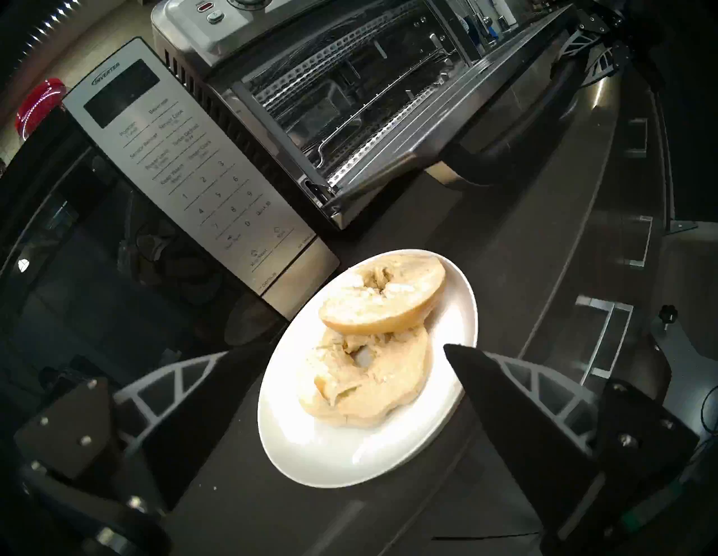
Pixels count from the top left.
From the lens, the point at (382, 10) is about 35.8 cm away.
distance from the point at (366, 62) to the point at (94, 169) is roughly 54.0 cm
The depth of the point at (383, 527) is 11.4 cm.
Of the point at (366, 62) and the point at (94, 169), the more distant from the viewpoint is the point at (366, 62).
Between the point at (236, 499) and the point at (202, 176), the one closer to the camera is the point at (236, 499).
